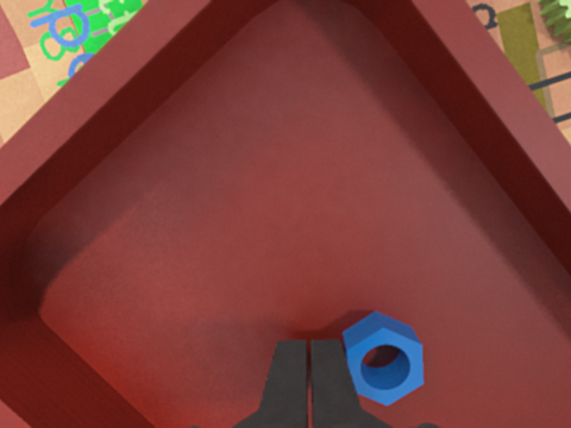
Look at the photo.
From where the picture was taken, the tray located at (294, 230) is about 0.10m away.
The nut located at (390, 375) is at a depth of 0.11m.
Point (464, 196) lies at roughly 0.10m from the camera.
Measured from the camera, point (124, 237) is 0.11m away.
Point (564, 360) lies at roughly 0.11m from the camera.
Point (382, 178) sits 0.10m from the camera.
